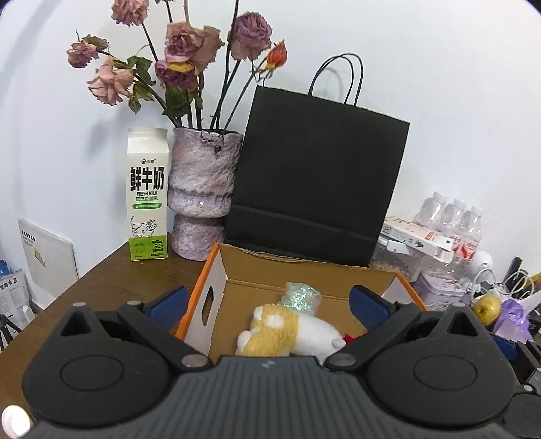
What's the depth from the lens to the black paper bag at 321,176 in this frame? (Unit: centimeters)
39 centimetres

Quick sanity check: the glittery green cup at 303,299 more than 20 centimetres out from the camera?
yes

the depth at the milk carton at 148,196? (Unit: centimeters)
39 centimetres

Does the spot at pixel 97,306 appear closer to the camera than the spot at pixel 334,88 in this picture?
yes

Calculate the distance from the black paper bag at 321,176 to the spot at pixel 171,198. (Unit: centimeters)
26 centimetres

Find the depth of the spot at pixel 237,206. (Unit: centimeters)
42 centimetres

